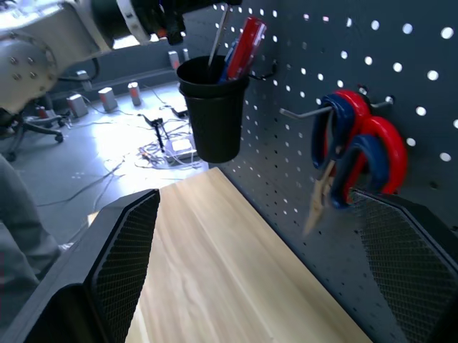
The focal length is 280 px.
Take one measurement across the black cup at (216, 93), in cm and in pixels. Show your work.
Real size ~ 12.5 cm
Endpoints: (206, 56), (234, 157)
Apparent size = sqrt((234 - 206)**2 + (157 - 56)**2) = 105 px
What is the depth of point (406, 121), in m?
0.194
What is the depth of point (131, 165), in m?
2.040
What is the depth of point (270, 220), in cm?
47.7
